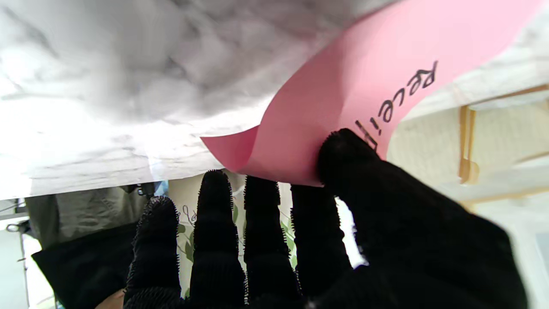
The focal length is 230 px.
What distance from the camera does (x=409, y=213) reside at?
5.7 cm

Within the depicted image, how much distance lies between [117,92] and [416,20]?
0.387 feet

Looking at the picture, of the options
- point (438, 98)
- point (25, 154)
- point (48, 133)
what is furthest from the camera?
point (438, 98)

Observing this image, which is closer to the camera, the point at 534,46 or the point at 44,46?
the point at 44,46

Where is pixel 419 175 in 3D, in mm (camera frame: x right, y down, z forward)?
(306, 37, 472)

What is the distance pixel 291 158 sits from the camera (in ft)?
0.308

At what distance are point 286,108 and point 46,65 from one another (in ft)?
0.258

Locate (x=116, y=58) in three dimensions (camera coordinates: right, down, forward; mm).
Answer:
(-50, -32, 76)

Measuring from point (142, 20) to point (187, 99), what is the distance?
6.0 cm

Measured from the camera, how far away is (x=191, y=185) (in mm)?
638

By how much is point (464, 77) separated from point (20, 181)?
0.430 m

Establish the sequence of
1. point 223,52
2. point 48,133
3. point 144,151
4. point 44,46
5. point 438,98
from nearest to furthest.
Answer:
point 44,46, point 223,52, point 48,133, point 144,151, point 438,98

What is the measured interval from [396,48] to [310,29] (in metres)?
0.036

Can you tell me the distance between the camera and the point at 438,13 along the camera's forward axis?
79 mm

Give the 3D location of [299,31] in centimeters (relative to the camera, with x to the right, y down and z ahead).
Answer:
(1.1, -4.5, 8.3)

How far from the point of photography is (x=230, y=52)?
0.087 metres

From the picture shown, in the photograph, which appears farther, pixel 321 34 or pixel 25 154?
pixel 25 154

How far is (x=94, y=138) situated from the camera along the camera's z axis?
15.2 cm

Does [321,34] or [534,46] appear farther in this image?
[534,46]

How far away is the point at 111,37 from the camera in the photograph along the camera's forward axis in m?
0.066

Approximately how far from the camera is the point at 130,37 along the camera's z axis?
0.223 feet

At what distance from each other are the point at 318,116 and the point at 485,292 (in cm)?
6.9

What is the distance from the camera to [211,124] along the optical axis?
178mm
